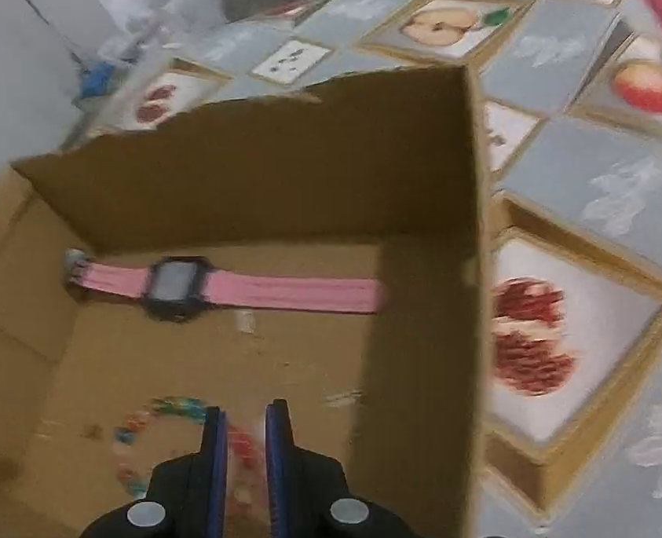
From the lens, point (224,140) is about 24cm away.
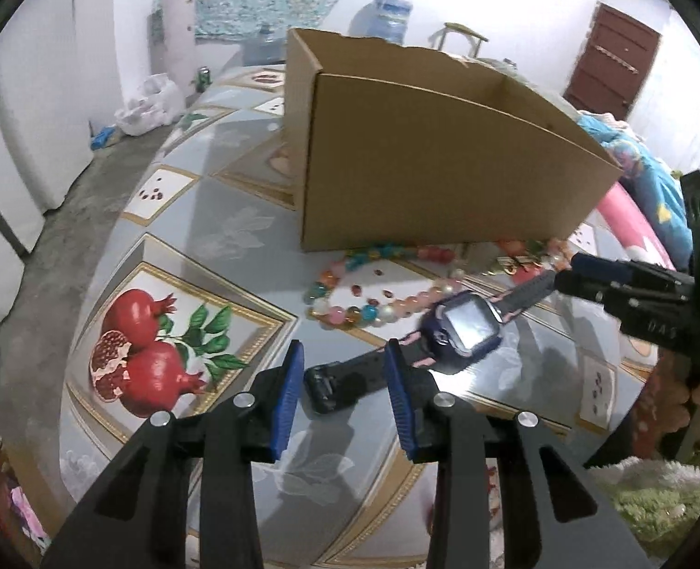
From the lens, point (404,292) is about 18cm away.
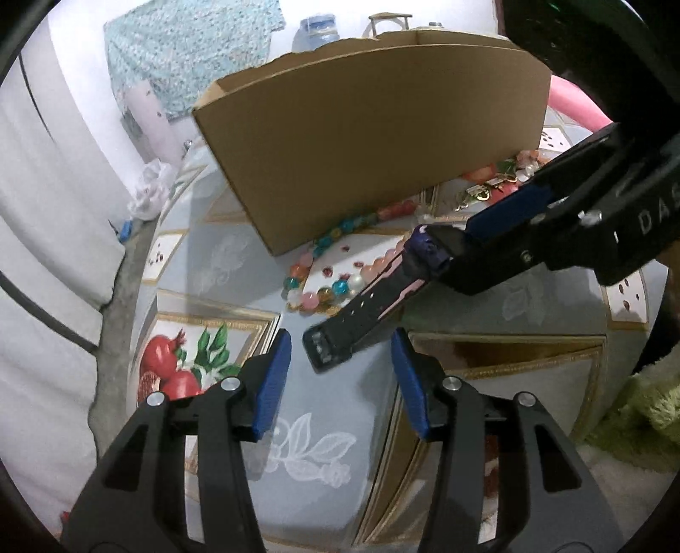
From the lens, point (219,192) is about 26cm away.
